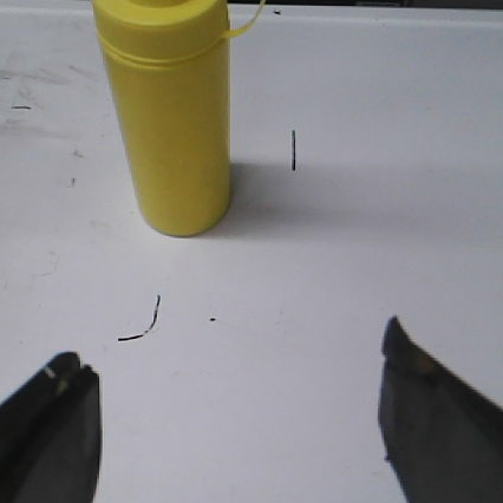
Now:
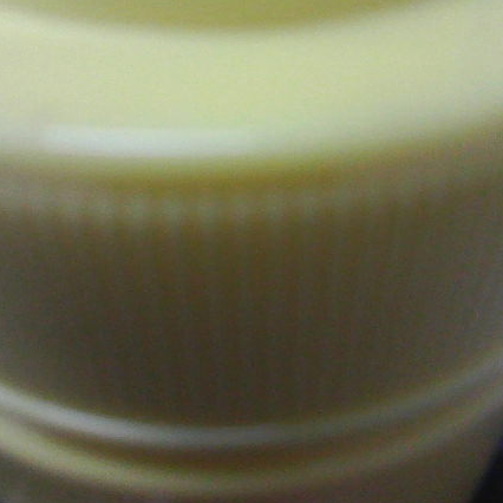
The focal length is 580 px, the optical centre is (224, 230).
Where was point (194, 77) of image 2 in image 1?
out of view
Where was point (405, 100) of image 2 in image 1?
out of view
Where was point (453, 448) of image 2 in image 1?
on the gripper
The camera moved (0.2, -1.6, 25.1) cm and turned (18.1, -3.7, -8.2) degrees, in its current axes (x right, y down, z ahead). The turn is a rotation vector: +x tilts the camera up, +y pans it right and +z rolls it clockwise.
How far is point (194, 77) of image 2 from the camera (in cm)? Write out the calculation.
Same point in image 1: out of view, so can't triangulate
Depth: about 20.0 cm
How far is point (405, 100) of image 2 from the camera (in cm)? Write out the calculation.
Same point in image 1: out of view, so can't triangulate
Depth: about 21.0 cm
